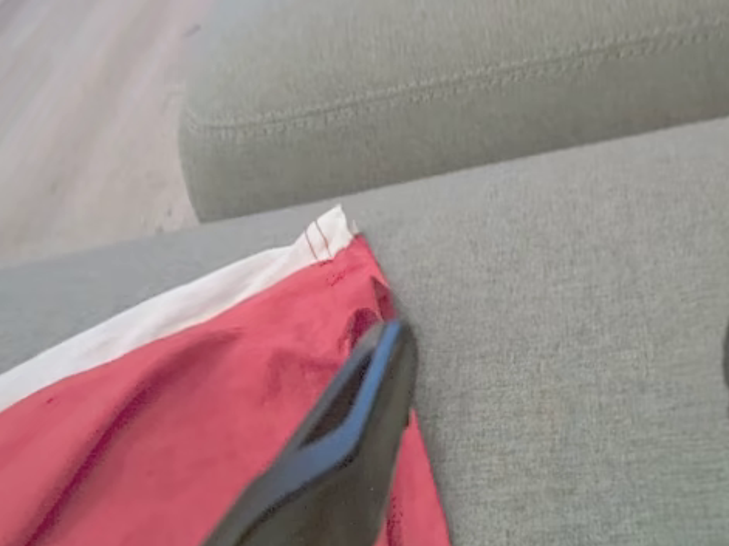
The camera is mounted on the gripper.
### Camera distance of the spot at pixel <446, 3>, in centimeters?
The spot at pixel <446, 3> appears at a camera distance of 43.5 cm.

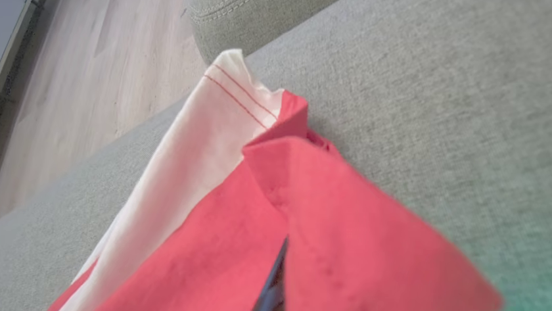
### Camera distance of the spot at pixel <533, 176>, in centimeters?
The spot at pixel <533, 176> appears at a camera distance of 7.2 cm.

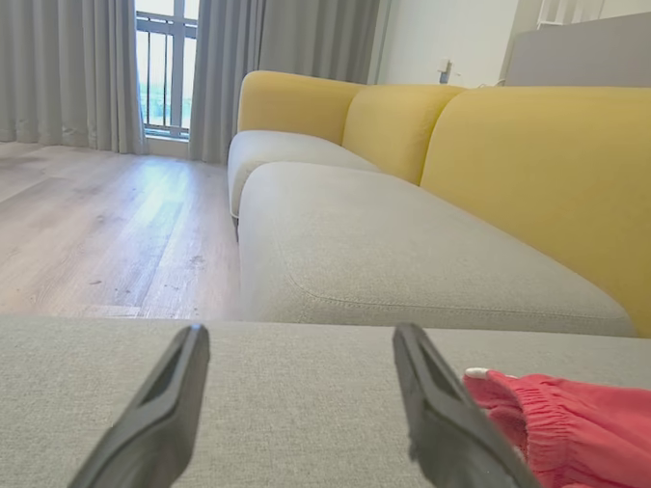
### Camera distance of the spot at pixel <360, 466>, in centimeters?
The spot at pixel <360, 466> appears at a camera distance of 24.9 cm.

